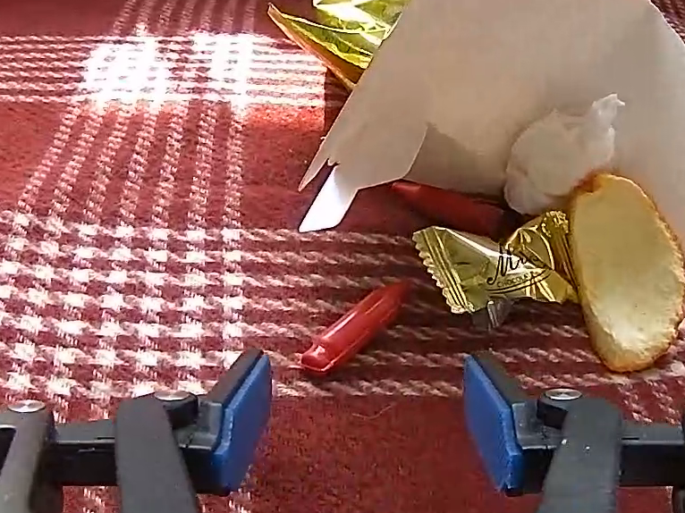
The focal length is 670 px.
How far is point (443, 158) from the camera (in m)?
0.24
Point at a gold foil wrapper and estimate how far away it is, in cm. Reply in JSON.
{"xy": [494, 271], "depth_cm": 21.5}
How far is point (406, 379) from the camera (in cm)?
19.7
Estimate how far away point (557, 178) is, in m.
0.24
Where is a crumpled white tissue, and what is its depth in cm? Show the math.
Pixel: (561, 155)
Endpoints: (539, 119), (585, 181)
Apparent size = sqrt((585 - 539)^2 + (181 - 119)^2) = 77 px
True size ≈ 2.9 cm
Depth = focal length * true size / apparent size = 670 * 2.9 / 77 = 25.2 cm
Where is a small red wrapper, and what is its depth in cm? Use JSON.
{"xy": [355, 331], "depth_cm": 19.8}
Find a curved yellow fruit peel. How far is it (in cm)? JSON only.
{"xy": [628, 284], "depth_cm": 22.7}
